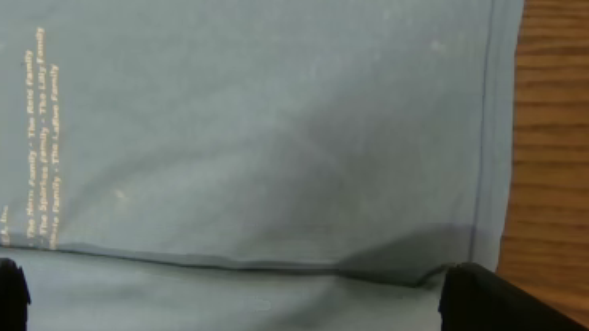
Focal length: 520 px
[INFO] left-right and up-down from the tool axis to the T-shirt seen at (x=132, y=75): left 5.9 cm, down 4.1 cm
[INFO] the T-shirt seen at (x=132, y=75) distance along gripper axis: 20.7 cm
